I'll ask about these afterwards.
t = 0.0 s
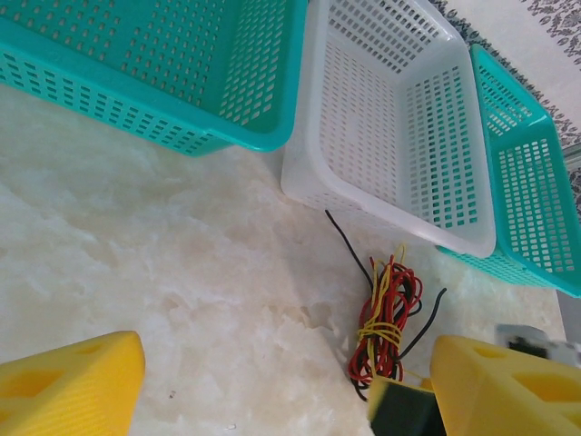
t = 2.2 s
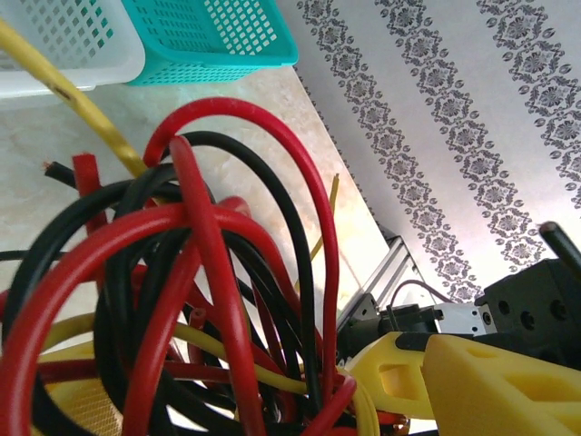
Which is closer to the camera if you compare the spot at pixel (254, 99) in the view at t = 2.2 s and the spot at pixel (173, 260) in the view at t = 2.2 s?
the spot at pixel (173, 260) in the view at t = 2.2 s
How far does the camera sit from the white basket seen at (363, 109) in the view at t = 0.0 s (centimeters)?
approx. 49.5 cm
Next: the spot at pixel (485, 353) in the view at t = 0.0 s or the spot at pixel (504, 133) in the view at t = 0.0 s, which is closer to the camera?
the spot at pixel (485, 353) in the view at t = 0.0 s
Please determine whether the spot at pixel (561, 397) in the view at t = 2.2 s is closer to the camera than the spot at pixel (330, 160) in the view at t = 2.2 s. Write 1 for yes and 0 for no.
1
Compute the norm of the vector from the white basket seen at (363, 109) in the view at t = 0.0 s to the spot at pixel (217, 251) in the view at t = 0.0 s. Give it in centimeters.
approx. 30.4 cm
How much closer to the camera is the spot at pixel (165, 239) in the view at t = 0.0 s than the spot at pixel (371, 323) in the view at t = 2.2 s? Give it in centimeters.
20.2 cm
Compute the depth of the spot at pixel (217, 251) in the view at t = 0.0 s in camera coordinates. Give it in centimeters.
approx. 32.1 cm
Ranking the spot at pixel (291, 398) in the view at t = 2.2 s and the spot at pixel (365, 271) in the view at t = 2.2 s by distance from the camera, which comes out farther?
the spot at pixel (365, 271) in the view at t = 2.2 s
